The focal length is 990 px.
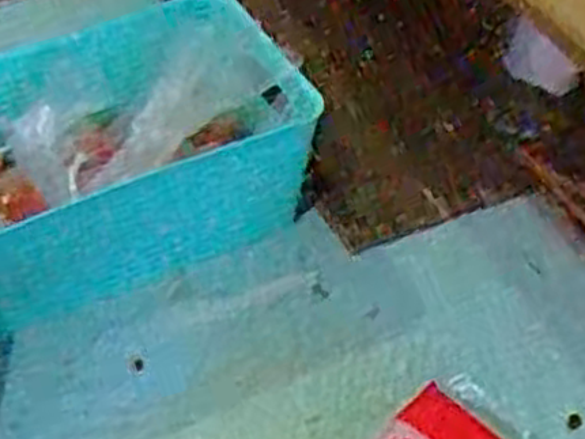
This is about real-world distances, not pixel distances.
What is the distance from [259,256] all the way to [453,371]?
6.09 inches

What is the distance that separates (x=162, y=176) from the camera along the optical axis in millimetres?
652

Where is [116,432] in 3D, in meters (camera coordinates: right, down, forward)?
(-0.109, 0.134, 0.607)

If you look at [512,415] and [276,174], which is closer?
[512,415]

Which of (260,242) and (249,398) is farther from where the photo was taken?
(260,242)

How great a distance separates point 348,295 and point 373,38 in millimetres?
183

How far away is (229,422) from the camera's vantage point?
24.63 inches

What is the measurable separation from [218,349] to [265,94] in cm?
19.1

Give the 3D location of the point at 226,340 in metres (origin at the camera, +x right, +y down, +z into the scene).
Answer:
(-0.044, 0.081, 0.664)

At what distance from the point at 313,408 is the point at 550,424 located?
0.147 metres

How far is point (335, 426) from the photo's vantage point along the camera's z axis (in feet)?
2.071

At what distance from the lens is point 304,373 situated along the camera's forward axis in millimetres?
660

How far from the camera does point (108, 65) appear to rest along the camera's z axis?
0.690m

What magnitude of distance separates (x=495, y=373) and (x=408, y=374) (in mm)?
57

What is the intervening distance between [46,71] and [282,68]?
168 mm

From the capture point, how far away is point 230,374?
64.9cm

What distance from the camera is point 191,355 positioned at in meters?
0.650

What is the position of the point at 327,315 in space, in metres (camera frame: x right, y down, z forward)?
(0.023, 0.067, 0.692)

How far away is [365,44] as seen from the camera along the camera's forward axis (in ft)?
2.392

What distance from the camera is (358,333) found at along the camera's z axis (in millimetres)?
682
